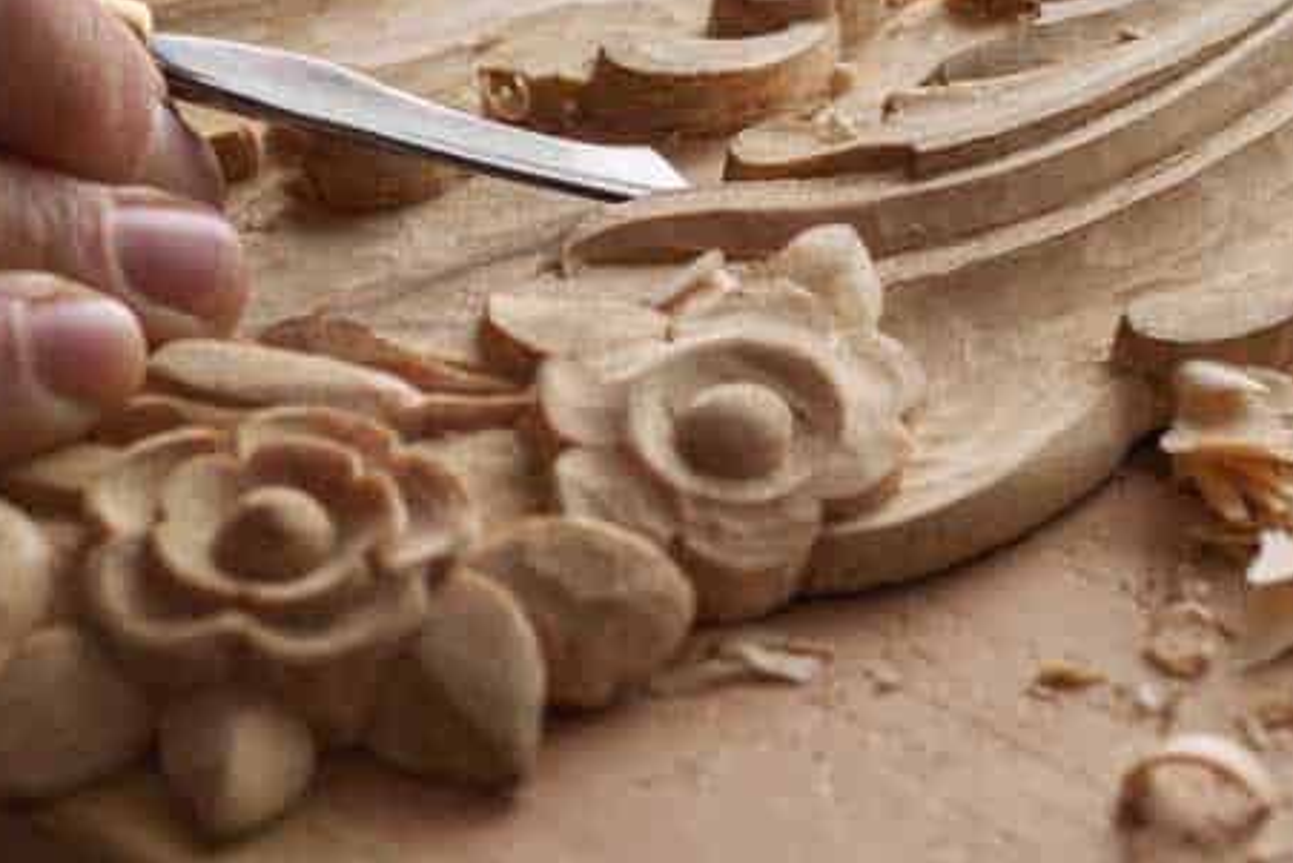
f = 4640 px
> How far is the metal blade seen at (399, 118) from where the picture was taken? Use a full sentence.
The z-distance from the camera to the metal blade seen at (399, 118) is 61.2 cm.
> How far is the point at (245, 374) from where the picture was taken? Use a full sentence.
The z-distance from the camera to the point at (245, 374) is 57.8 cm.
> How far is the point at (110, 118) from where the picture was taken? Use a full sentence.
The z-distance from the camera to the point at (110, 118) is 58.4 cm.
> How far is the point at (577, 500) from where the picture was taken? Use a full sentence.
The z-distance from the camera to the point at (577, 500) is 56.2 cm.
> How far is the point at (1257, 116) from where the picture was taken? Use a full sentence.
The z-distance from the camera to the point at (1257, 116) is 63.3 cm.
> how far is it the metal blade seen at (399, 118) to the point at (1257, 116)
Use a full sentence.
Measured in 3D, the distance from the metal blade seen at (399, 118) to the point at (1257, 116) is 11.7 cm.
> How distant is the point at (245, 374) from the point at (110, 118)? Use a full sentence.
A string stretched from the point at (110, 118) to the point at (245, 374) would measure 3.7 cm.
